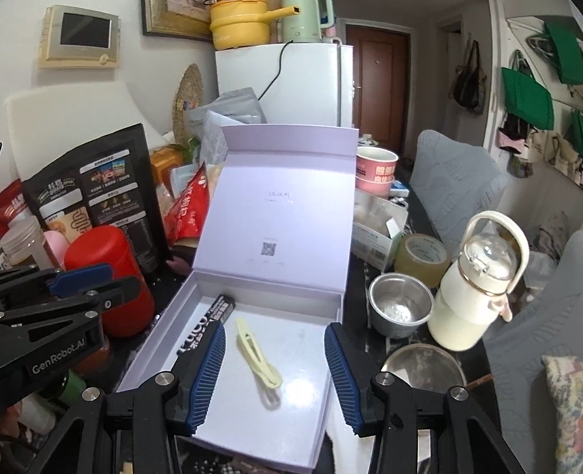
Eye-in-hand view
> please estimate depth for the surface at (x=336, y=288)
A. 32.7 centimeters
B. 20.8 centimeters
A.
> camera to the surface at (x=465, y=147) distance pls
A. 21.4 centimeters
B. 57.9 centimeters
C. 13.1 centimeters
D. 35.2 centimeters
B.
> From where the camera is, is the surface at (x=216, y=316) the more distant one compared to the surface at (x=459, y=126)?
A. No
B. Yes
A.
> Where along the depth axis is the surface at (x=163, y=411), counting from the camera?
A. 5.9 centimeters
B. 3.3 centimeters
A.
